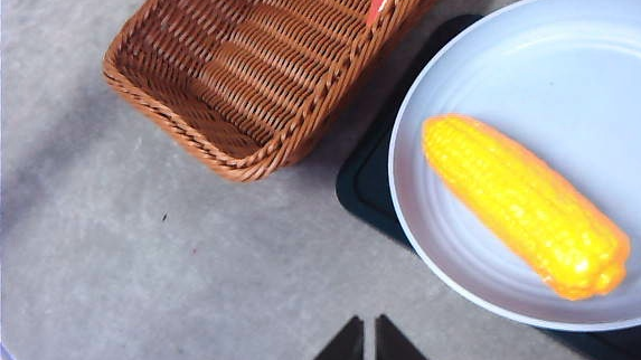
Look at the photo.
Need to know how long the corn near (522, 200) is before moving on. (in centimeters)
13 centimeters
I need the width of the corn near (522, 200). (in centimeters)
4 centimeters
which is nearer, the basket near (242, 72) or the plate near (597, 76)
The plate
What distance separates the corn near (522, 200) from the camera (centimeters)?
25 centimeters
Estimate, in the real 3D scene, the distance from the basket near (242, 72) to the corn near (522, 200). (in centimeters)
25 centimeters
